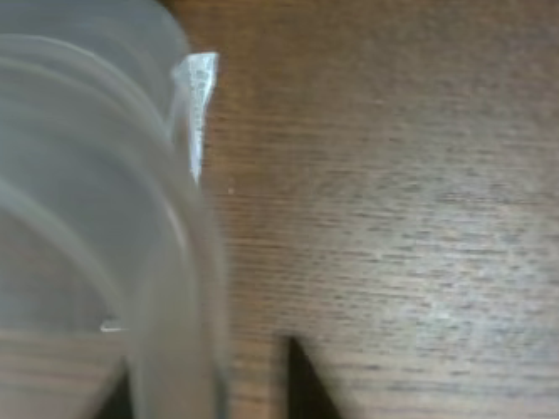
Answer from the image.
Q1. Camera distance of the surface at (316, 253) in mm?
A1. 165 millimeters.

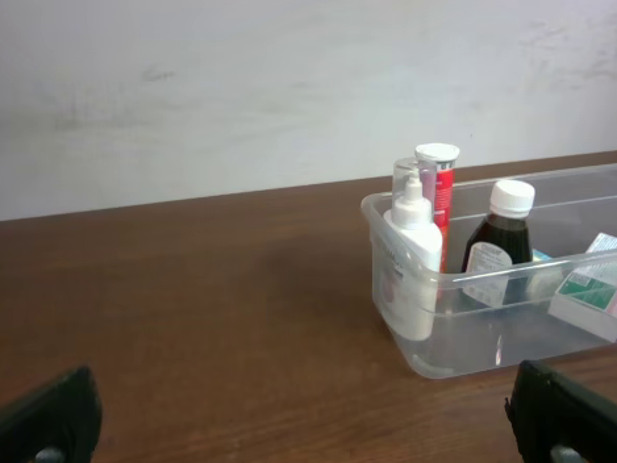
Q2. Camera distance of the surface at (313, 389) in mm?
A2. 309 millimeters.

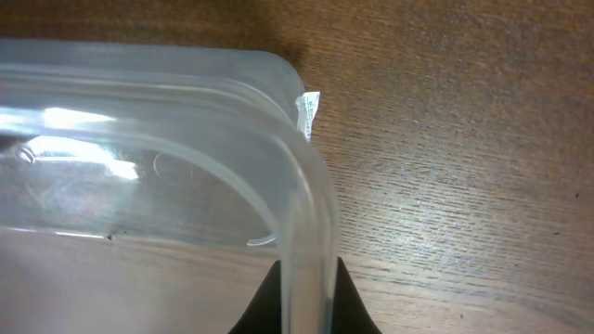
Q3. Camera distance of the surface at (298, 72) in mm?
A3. 129 millimeters.

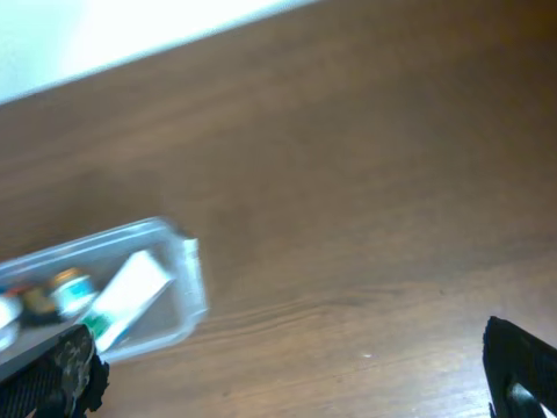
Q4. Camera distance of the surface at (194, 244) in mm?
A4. 481 millimeters.

